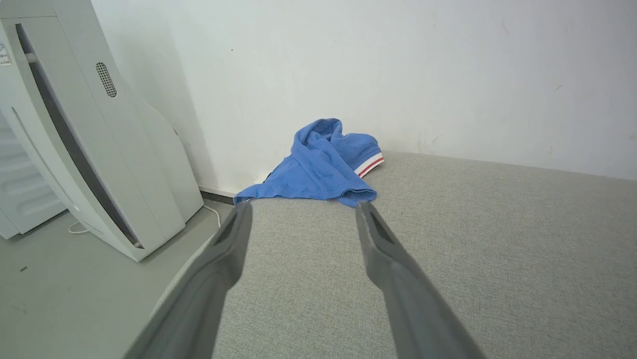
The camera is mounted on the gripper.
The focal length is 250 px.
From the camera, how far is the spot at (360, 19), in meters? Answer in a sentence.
The depth of the spot at (360, 19) is 0.568 m.

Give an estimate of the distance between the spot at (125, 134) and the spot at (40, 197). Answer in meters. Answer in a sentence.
The 3D distance between the spot at (125, 134) and the spot at (40, 197) comes to 0.678 m.

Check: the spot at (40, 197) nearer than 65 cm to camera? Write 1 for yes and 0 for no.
0

